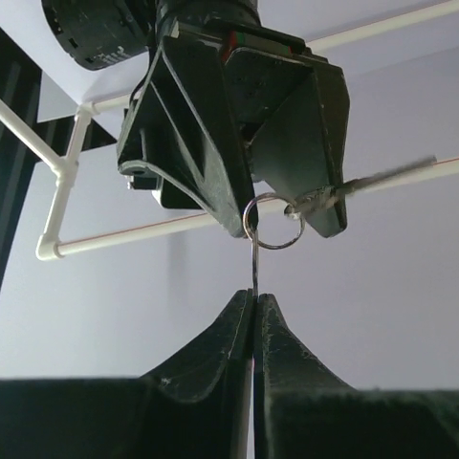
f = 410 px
the small key @ <316, 201> sideways correction: Right by 2.3 cm.
the small key @ <316, 201> distance along gripper axis: 4.2 cm.
